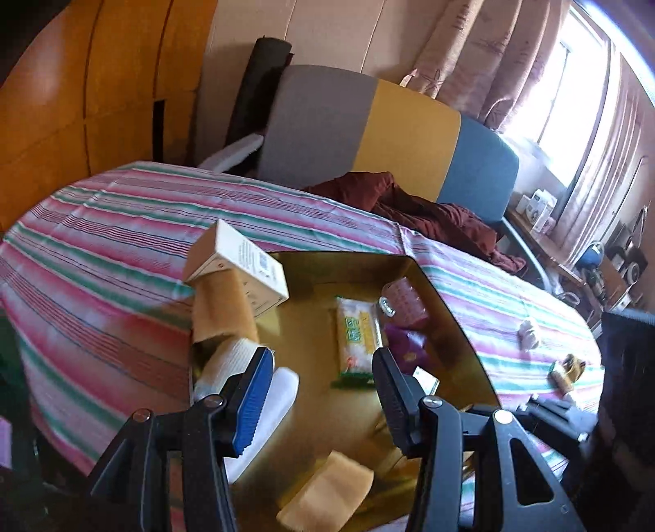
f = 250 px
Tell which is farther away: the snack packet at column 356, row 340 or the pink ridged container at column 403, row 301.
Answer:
pink ridged container
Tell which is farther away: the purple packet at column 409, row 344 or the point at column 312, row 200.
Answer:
point at column 312, row 200
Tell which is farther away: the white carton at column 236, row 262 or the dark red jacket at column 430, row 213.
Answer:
dark red jacket
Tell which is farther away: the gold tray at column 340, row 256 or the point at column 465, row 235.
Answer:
point at column 465, row 235
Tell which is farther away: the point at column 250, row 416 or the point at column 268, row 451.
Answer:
point at column 268, row 451
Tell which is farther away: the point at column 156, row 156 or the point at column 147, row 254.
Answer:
point at column 156, row 156
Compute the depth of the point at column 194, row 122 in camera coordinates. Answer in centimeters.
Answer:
100.0
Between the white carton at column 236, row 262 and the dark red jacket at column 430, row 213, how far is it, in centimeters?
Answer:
56.8
